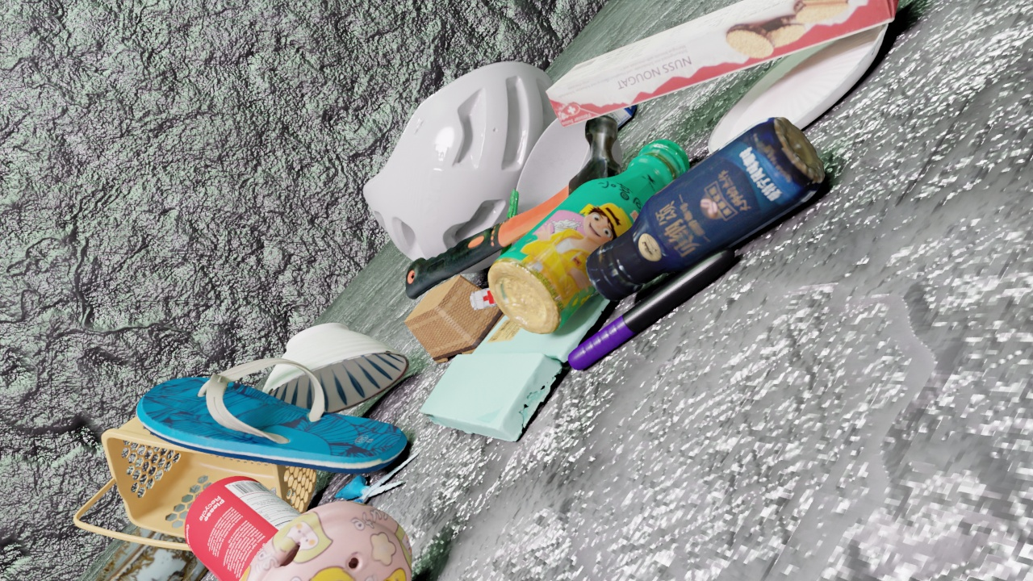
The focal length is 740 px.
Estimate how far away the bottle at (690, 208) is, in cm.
47.5
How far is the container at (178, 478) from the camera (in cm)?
73.3
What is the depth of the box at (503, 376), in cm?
60.5
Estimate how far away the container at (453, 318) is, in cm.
78.5
